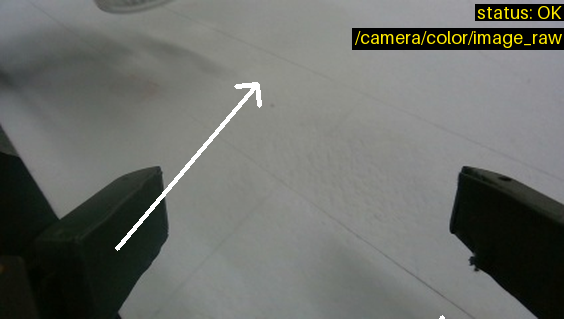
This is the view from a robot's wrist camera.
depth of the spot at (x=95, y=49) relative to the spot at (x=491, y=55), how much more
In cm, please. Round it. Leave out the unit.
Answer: 8
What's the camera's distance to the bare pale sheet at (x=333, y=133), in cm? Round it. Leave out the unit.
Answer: 20
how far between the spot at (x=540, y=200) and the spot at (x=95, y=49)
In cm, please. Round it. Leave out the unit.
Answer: 37
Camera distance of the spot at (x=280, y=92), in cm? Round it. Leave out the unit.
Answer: 23
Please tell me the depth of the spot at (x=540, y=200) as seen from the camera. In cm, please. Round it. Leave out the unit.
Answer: 7
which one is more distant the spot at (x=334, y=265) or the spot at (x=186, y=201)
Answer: spot at (x=186, y=201)
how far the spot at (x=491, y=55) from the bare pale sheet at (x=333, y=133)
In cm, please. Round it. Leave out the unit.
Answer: 14
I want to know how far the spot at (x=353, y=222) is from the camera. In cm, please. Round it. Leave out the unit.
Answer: 16
